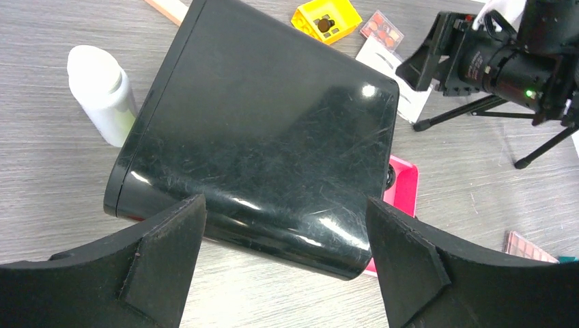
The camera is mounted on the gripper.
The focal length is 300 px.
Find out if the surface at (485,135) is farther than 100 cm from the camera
No
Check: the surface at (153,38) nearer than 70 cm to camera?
Yes
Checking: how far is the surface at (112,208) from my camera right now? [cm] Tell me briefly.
The surface at (112,208) lies at roughly 17.2 cm from the camera.
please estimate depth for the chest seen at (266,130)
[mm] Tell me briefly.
In camera coordinates, the chest seen at (266,130) has a depth of 211 mm.
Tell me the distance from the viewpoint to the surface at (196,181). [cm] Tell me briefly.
Along the camera's viewing axis, the surface at (196,181) is 18.4 cm out.
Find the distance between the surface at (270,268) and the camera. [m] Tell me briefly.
Looking through the camera, the surface at (270,268) is about 0.374 m away.
